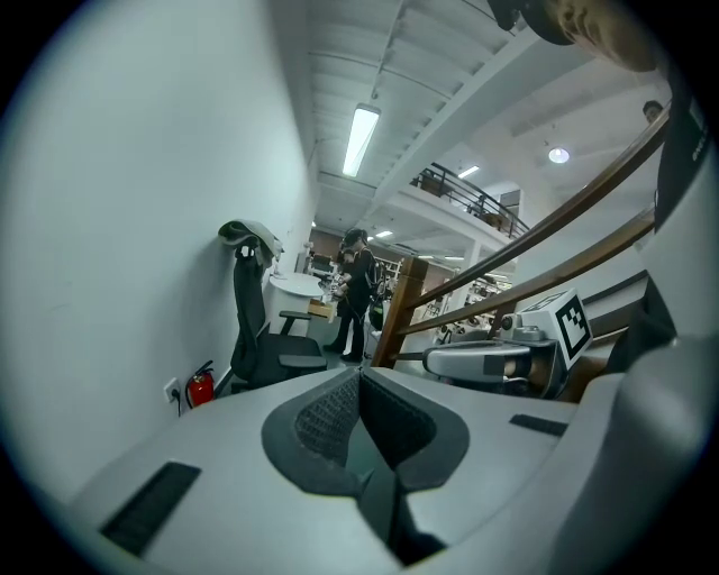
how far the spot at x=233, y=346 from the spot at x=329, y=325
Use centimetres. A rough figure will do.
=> 189
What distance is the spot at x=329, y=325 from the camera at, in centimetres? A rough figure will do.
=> 297
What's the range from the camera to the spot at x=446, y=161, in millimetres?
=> 3338
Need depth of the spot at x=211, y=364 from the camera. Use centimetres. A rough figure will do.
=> 86
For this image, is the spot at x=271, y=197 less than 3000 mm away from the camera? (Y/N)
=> Y.
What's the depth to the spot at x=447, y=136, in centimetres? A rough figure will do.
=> 112
